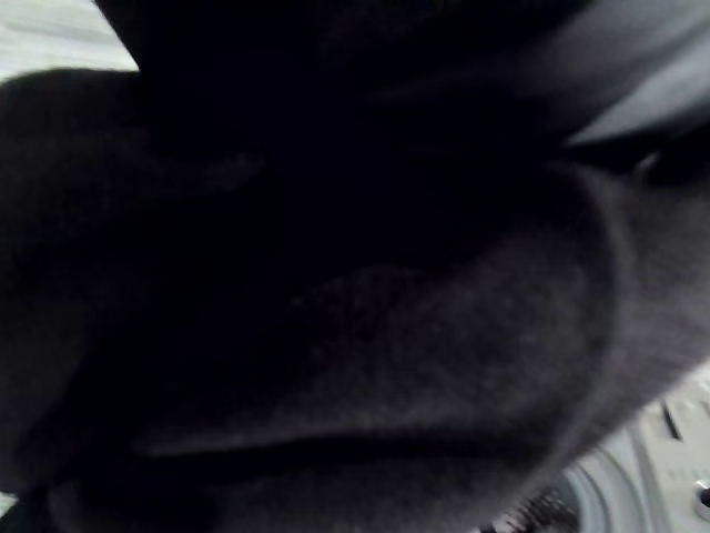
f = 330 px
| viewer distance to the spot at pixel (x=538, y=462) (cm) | 6.6 |
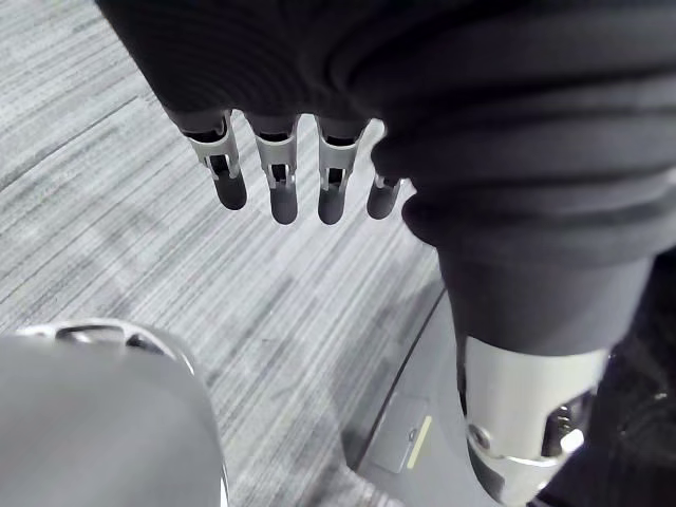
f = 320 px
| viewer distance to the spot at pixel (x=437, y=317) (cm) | 75.6 |
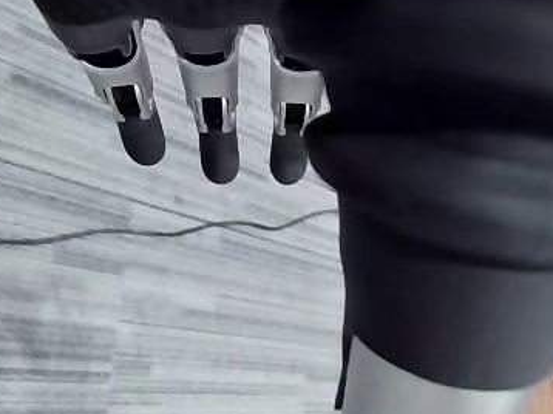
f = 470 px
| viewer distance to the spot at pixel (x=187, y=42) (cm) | 10.2 |
